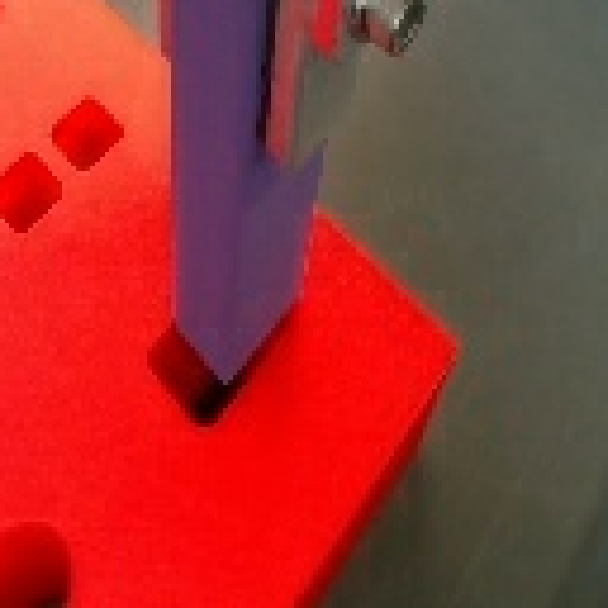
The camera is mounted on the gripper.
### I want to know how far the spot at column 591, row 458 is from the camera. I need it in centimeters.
25.9 centimeters.

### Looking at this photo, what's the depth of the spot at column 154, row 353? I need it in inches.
8.0 inches.

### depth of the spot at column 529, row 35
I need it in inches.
13.2 inches.

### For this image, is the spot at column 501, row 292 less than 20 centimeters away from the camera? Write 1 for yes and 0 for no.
0

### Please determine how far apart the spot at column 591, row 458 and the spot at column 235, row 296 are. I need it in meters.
0.145 meters.

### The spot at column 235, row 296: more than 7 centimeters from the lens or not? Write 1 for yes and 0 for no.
1

